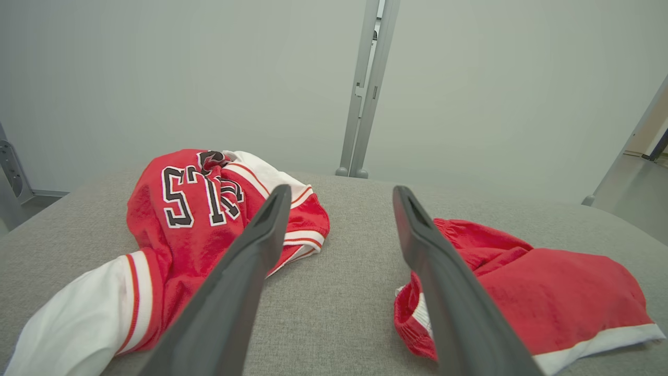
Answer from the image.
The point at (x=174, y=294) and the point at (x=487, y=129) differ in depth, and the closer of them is the point at (x=174, y=294).
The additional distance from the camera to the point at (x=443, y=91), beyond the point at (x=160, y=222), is 0.511 m.
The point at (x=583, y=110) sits 0.790 m from the camera.
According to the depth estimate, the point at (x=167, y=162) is 0.258 m from the camera.
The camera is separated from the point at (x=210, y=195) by 0.231 m.
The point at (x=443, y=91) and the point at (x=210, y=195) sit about 0.719 m from each other.
